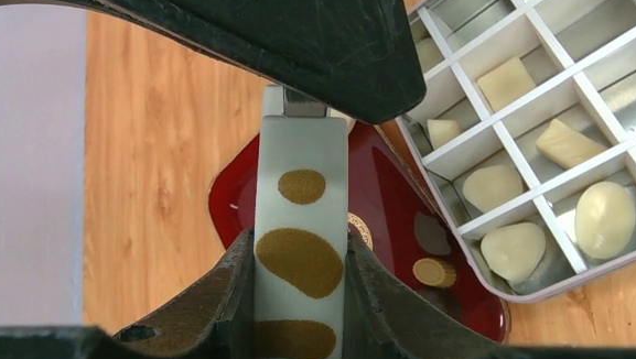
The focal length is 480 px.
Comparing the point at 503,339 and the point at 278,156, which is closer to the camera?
the point at 278,156

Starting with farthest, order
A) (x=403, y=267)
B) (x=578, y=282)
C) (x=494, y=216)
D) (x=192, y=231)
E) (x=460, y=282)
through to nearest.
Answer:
(x=192, y=231), (x=403, y=267), (x=460, y=282), (x=494, y=216), (x=578, y=282)

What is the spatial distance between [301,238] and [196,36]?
0.059 m

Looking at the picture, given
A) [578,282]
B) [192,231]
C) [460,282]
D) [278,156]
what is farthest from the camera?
[192,231]

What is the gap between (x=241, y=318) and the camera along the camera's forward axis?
93mm

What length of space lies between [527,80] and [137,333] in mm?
270

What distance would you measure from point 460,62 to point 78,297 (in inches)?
19.32

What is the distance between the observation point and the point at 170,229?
0.474 meters

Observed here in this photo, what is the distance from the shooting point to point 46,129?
567 millimetres

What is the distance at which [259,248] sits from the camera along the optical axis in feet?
0.384

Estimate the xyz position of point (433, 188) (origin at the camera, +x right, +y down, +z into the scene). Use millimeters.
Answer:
(64, 5, 267)

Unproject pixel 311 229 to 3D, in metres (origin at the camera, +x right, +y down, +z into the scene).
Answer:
(-0.002, 0.012, 0.117)

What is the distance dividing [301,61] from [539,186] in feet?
0.652

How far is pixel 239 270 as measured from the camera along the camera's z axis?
0.107 metres

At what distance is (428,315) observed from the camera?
8.6 centimetres

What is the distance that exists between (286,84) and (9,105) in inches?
22.71

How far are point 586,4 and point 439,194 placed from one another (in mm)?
137

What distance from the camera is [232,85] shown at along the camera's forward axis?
0.461 metres

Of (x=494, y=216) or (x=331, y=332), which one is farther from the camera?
(x=494, y=216)

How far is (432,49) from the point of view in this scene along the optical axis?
12.59 inches

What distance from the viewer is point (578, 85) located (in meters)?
0.241

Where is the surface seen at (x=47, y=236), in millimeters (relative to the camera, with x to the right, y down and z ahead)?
(-309, 65, 534)

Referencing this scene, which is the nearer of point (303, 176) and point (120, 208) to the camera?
point (303, 176)
